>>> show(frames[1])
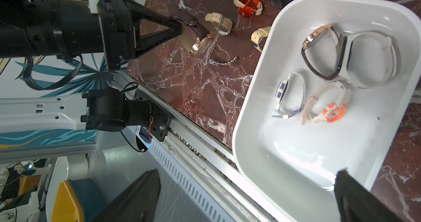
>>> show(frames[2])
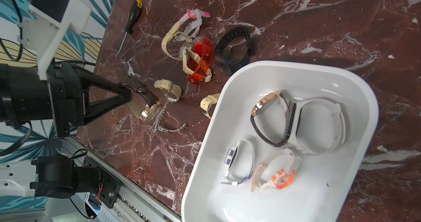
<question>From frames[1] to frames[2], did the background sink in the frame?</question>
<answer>yes</answer>
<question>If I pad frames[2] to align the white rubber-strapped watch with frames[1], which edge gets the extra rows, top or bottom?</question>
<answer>bottom</answer>
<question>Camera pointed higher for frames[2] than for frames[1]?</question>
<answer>yes</answer>
